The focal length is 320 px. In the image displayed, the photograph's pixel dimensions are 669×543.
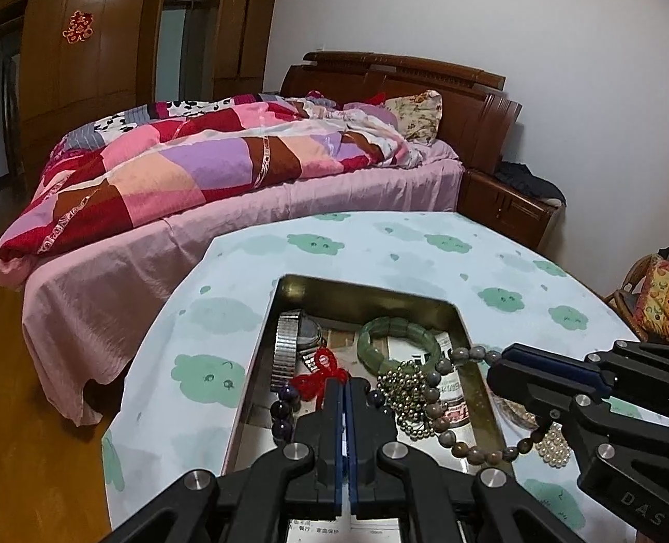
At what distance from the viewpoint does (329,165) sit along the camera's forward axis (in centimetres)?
110.1

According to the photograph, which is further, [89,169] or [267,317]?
[89,169]

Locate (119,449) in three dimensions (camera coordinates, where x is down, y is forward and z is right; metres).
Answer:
(0.118, 0.158, -0.151)

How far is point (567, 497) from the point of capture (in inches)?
5.70

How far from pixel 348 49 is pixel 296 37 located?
0.788 metres

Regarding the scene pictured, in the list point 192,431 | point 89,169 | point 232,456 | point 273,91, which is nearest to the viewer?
point 232,456

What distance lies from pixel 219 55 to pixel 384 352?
3.471 meters

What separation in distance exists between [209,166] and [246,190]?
0.431ft

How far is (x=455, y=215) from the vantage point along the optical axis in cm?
52.1

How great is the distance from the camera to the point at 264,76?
3.105 m

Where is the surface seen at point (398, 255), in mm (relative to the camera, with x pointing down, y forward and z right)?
(-21, 392, 79)

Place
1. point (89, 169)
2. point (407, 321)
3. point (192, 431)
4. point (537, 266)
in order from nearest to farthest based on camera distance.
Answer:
point (192, 431) < point (407, 321) < point (537, 266) < point (89, 169)

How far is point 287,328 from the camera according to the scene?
22.9 centimetres

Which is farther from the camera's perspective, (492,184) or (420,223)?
(492,184)

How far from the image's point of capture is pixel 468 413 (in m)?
0.197

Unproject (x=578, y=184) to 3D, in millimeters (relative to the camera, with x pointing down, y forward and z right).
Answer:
(-552, 1408, 1411)

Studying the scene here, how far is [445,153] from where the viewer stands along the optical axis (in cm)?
163.3

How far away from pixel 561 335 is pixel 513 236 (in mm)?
1381

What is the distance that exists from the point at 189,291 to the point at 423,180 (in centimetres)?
129.4

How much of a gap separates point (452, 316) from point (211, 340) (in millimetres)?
198

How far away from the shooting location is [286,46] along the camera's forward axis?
2.722 m

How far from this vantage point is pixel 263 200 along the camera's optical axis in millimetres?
883

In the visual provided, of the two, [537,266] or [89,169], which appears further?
[89,169]
